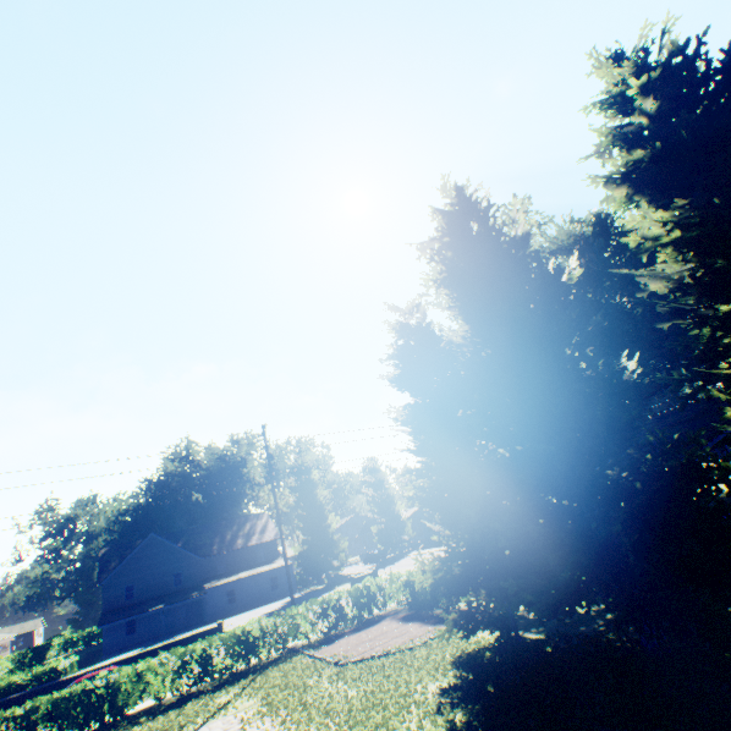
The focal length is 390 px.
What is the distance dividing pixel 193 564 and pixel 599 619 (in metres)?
50.0

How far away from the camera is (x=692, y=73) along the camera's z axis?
707cm

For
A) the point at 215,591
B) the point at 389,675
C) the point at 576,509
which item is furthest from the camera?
the point at 215,591

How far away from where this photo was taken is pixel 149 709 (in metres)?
15.7

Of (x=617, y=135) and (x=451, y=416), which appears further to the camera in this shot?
(x=451, y=416)

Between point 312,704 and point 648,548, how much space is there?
34.2 feet

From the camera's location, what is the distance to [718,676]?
23.3ft

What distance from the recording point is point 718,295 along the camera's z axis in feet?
22.5

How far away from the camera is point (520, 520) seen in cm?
1007

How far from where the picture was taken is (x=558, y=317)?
10.6 m

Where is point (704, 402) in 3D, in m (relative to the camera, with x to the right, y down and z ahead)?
(16.73, 1.87, 19.03)

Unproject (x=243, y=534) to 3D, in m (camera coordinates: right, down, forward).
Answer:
(-16.92, 23.69, 54.25)

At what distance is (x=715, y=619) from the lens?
6.66m

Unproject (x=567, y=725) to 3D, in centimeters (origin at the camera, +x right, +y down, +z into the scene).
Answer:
(368, 656, 693)

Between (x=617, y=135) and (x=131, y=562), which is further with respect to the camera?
(x=131, y=562)

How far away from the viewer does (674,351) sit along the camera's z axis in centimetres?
2946

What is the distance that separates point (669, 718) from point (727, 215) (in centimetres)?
851

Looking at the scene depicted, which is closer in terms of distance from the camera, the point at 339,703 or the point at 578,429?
the point at 578,429

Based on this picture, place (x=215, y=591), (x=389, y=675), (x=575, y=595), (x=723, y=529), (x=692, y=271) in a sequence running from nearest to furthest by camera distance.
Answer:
(x=692, y=271)
(x=575, y=595)
(x=723, y=529)
(x=389, y=675)
(x=215, y=591)

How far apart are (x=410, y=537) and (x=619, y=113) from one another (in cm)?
6311

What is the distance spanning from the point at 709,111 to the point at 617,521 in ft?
26.3

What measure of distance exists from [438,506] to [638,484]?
18.0ft

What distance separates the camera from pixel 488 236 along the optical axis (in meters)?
12.1
